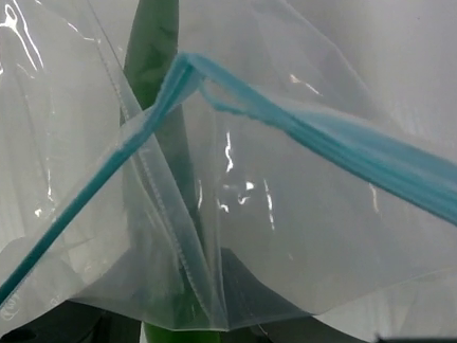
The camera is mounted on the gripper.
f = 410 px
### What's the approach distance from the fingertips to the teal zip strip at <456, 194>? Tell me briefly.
0.036 meters or so.

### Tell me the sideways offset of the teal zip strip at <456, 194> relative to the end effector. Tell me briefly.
Roughly 0.119 meters to the right for the teal zip strip at <456, 194>.

